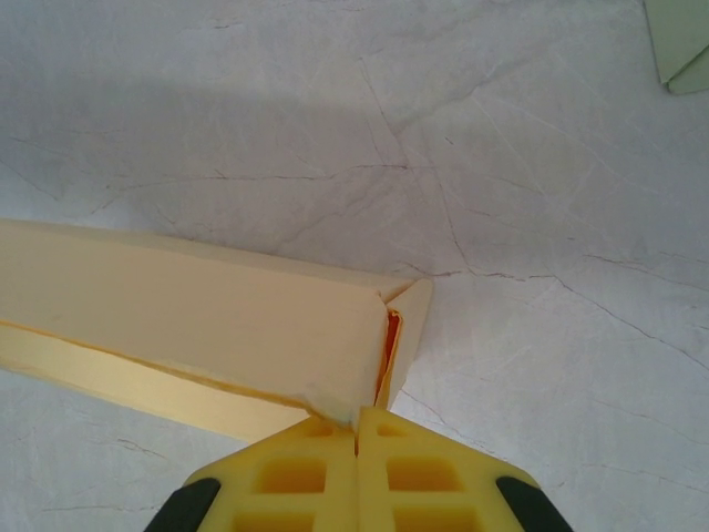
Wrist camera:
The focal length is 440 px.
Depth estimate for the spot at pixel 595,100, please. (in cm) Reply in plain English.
From the viewpoint of this photo, the spot at pixel 595,100 is 18 centimetres away.
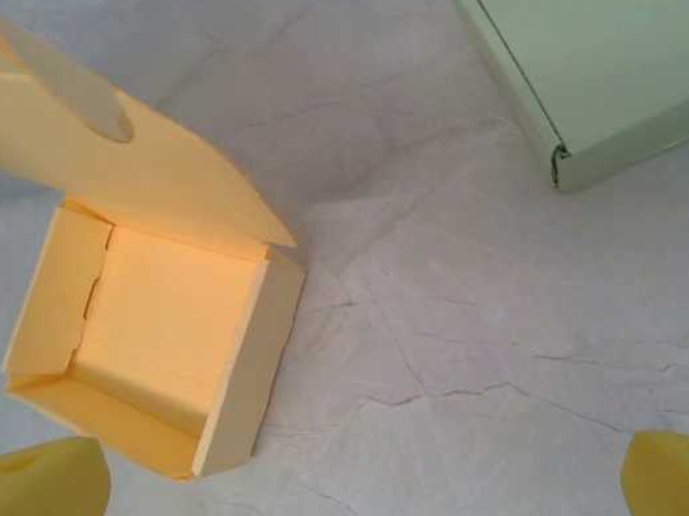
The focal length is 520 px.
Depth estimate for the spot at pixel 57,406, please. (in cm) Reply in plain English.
From the viewpoint of this photo, the spot at pixel 57,406 is 28 centimetres away.
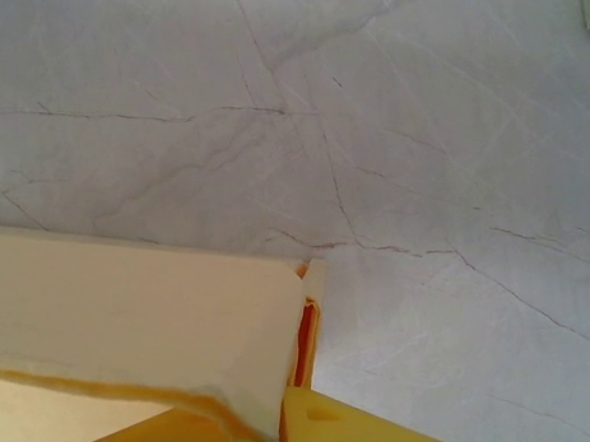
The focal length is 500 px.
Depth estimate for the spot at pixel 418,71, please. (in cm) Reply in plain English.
From the viewpoint of this photo, the spot at pixel 418,71 is 19 centimetres away.
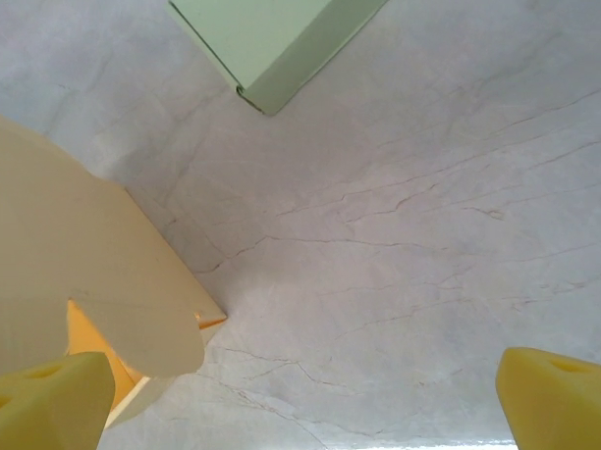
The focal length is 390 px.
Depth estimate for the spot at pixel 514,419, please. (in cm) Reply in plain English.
From the viewpoint of this photo, the spot at pixel 514,419 is 9 centimetres away.
